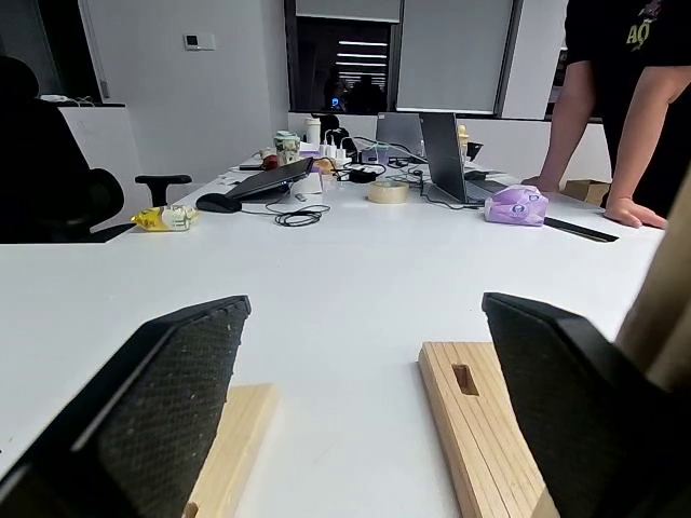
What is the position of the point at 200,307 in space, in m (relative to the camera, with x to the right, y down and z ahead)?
(-0.038, 0.006, 0.080)

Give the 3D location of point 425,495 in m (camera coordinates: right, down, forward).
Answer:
(0.042, 0.133, 0.203)

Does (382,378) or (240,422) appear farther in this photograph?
(382,378)

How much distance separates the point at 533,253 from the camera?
58.8cm

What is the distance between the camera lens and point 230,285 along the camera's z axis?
0.44 metres

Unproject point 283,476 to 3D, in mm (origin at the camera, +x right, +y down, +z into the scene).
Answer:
(-47, 124, 208)

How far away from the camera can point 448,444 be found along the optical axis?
22.5 cm

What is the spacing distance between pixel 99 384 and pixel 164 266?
49.6cm

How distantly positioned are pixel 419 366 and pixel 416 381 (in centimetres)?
2.1

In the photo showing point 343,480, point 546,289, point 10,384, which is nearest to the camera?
point 343,480

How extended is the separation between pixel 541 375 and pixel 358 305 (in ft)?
1.11

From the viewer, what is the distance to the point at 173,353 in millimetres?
64

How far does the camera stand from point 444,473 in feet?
0.71

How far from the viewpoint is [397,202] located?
87.8 cm

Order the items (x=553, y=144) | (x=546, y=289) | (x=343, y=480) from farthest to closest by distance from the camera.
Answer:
(x=553, y=144) > (x=546, y=289) > (x=343, y=480)

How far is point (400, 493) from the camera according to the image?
7.99 inches

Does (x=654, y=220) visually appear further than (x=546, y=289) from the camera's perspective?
Yes

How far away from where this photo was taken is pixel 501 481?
192mm

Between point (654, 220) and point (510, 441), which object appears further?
point (654, 220)

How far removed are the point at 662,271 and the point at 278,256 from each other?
50.8cm

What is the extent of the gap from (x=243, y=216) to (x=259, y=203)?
11.4 cm

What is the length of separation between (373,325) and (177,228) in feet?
1.48

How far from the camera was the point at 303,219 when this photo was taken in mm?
713
